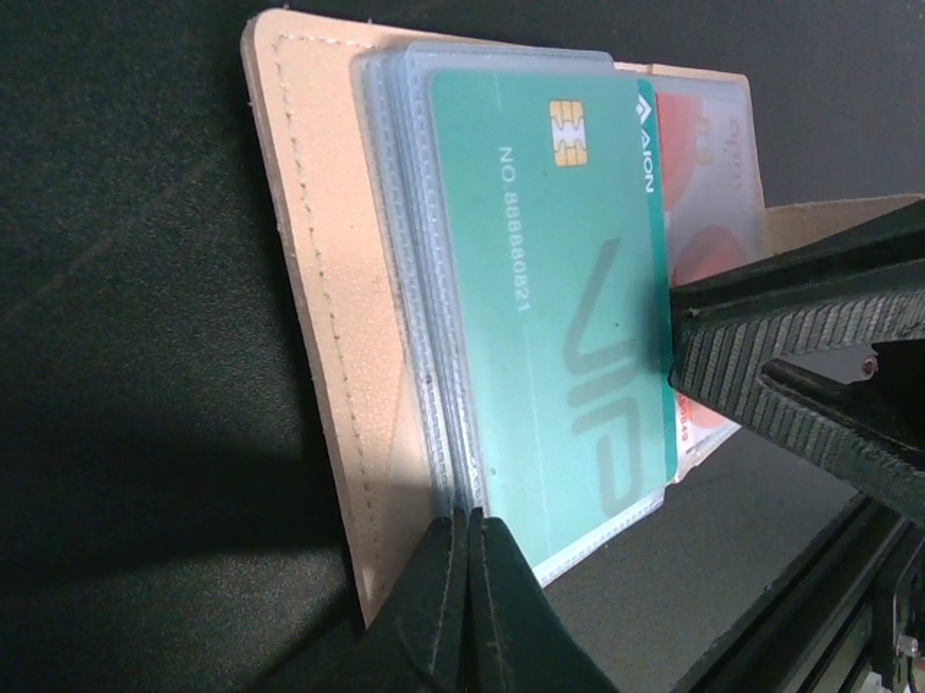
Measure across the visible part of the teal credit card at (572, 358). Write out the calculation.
Real size: about 8.7 cm
Opposite edges: (539, 73), (593, 532)
Size in pixels = sqrt((593 - 539)^2 + (532 - 73)^2) = 462 px
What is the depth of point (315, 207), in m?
0.077
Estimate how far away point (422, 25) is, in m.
0.096
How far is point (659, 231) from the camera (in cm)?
11.8
